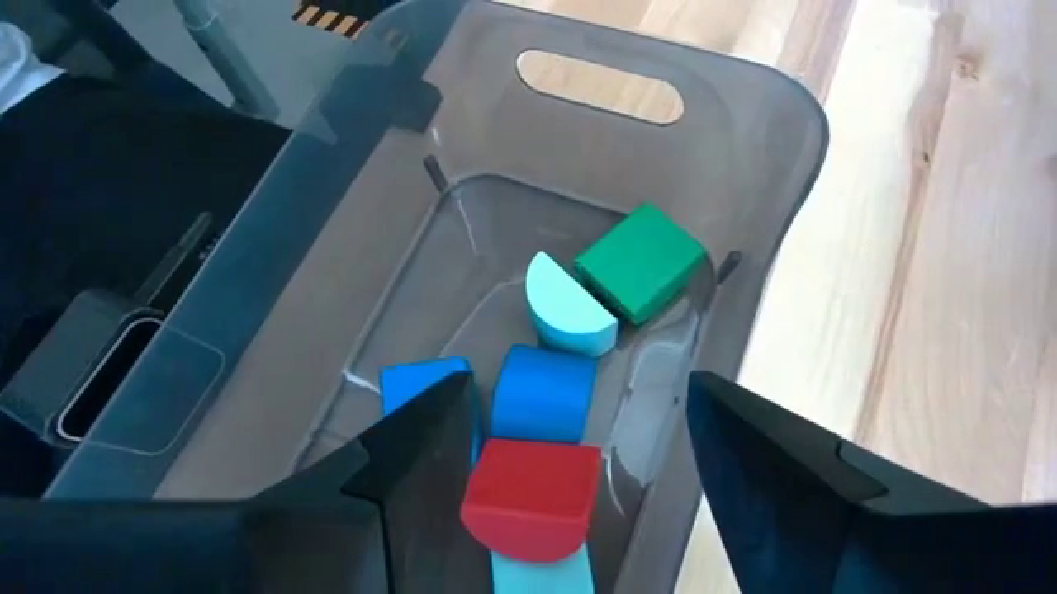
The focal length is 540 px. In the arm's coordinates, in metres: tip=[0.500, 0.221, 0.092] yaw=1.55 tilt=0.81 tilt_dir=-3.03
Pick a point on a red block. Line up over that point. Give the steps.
Red block: at (534, 479)
Where the gripper would land: (592, 443)
Gap right in the image ≈ -0.017 m
Gap up in the image ≈ -0.011 m
Image right, in the arm's axes = (cos(yaw), sin(yaw)) = (cos(1.55), sin(1.55)) = (0.021, 1.000)
Image up, in the arm's axes = (-sin(yaw), cos(yaw)) = (-1.000, 0.021)
Move = gap right × image right + gap up × image up = -0.017 × (0.021, 1.000) + (-0.011) × (-1.000, 0.021) = (0.011, -0.017) m
New position = tip + move = (0.500, 0.221) + (0.011, -0.017) = (0.511, 0.204) m
Length of the move = √(0.011² + (-0.017)²) = 0.02025 m
Lined up already (within 0.02 m)? 0.02025 ≥ 0.02, so no
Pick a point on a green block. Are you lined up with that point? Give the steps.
Green block: at (636, 266)
Where the gripper would land: (592, 443)
Gap right in the image ≈ 0.017 m
Gap up in the image ≈ 0.060 m
Image right, in the arm's axes = (cos(yaw), sin(yaw)) = (cos(1.55), sin(1.55)) = (0.021, 1.000)
Image up, in the arm's axes = (-sin(yaw), cos(yaw)) = (-1.000, 0.021)
Move = gap right × image right + gap up × image up = 0.017 × (0.021, 1.000) + 0.060 × (-1.000, 0.021) = (-0.060, 0.018) m
New position = tip + move = (0.500, 0.221) + (-0.060, 0.018) = (0.440, 0.239) m
Length of the move = √((-0.060)² + 0.018²) = 0.063 m
Lined up (within 0.02 m)? 0.063 ≥ 0.02, so no
